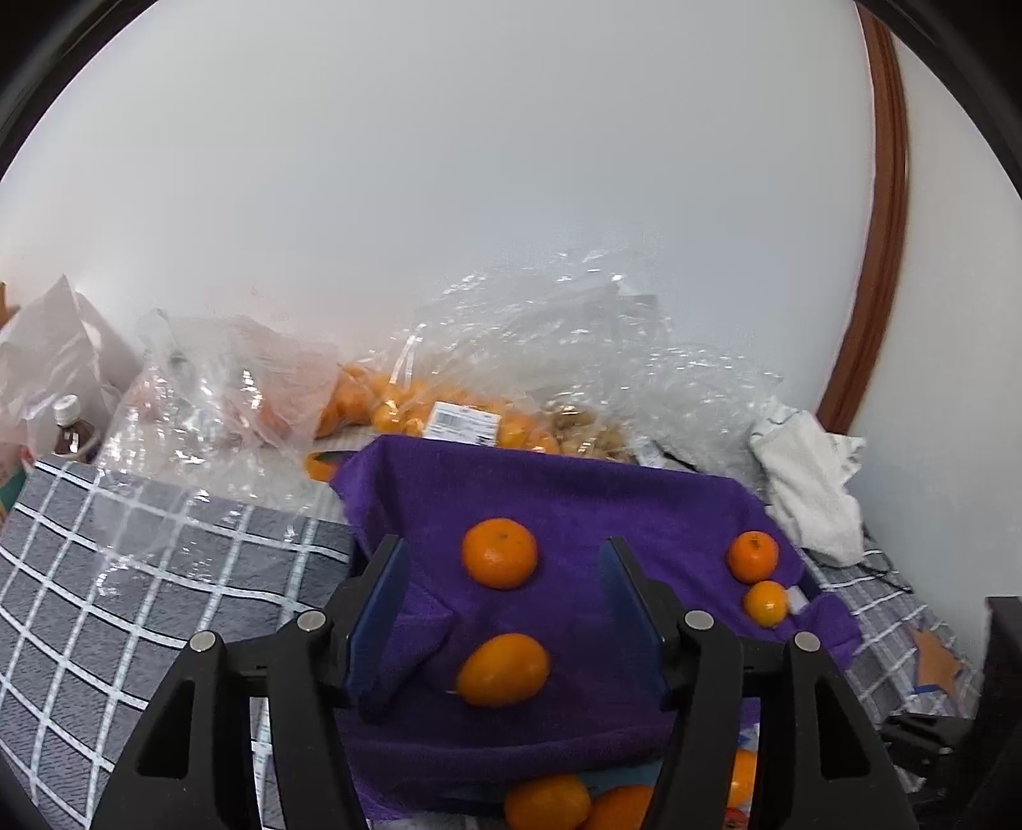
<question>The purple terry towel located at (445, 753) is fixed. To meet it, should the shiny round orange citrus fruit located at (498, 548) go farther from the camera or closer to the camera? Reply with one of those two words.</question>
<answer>Closer</answer>
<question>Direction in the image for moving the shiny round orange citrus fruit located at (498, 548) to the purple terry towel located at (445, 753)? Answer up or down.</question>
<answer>Down</answer>
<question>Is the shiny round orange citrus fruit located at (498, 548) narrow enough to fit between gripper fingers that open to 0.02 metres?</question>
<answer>No</answer>
